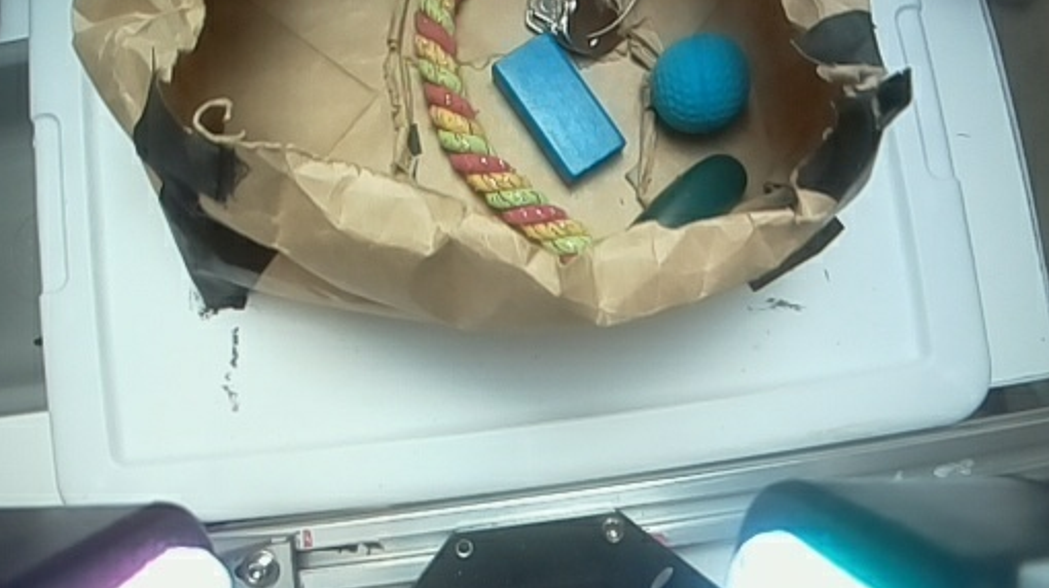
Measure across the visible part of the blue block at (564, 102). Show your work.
Real span ≈ 3.2 cm
Edge pixels: (526, 129), (587, 87)
Span in pixels = √((587 - 526)² + (129 - 87)²) = 74 px
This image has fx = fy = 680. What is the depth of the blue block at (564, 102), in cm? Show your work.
Distance = focal length · real span / span in pixels = 680 · 3.2 / 74 = 29.4 cm
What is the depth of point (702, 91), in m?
0.28
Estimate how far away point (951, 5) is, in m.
0.31
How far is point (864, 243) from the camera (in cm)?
30.4
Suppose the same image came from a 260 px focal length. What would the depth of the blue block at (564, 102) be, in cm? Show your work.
Distance = focal length · real span / span in pixels = 260 · 3.2 / 74 = 11.2 cm
